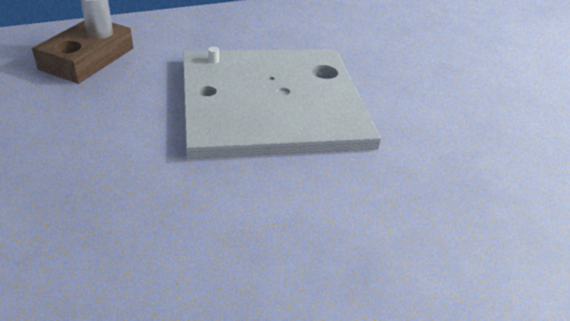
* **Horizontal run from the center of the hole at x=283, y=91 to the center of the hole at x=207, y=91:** 0.070 m
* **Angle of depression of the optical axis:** 40°
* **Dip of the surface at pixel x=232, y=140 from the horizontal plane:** 1°
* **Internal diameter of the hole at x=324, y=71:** 0.027 m
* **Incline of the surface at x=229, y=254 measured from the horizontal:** 0°
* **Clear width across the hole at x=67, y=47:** 0.025 m
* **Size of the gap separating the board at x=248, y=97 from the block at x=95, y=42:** 0.061 m
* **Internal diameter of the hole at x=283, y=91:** 0.013 m
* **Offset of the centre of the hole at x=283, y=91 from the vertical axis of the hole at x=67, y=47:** 0.211 m
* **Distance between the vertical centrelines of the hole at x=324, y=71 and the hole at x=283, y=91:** 0.058 m
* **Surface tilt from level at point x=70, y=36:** 0°
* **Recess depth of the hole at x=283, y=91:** 0.003 m
